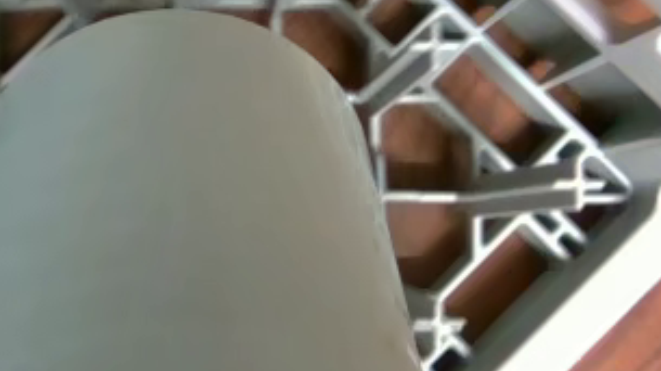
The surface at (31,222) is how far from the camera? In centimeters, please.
8.0 centimeters

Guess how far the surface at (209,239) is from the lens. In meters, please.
0.078 meters

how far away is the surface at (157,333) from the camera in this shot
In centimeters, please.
7.0 centimeters

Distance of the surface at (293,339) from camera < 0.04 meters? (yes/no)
no

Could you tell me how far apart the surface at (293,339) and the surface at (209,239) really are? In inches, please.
0.6 inches

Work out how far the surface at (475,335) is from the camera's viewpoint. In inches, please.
11.3 inches

